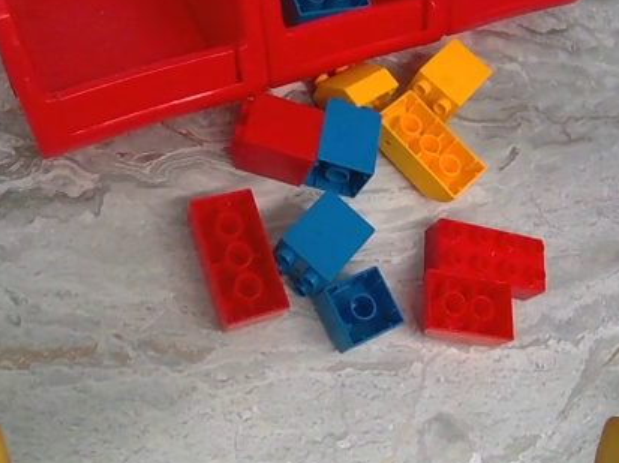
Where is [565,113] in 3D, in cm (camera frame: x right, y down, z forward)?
(17.3, -8.0, 40.2)

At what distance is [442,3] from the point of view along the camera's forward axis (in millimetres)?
344

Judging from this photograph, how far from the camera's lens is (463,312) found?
30.3 cm

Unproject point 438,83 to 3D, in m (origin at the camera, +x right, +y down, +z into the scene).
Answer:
(0.074, -0.085, 0.341)

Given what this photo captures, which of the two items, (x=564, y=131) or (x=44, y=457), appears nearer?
(x=44, y=457)

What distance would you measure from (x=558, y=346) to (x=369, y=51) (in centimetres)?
19.8

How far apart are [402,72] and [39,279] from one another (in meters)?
0.247

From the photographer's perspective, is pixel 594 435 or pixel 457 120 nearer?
pixel 594 435

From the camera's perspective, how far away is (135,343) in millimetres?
276

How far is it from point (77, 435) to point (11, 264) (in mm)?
86

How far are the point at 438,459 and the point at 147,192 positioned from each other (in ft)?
0.657

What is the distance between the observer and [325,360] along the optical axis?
11.69 inches

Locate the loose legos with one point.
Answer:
(328, 240)

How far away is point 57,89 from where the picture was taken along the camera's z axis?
309 mm

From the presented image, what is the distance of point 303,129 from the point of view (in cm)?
30.5

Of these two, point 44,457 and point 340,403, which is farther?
point 340,403

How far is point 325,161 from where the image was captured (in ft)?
0.996

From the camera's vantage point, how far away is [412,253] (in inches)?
13.07
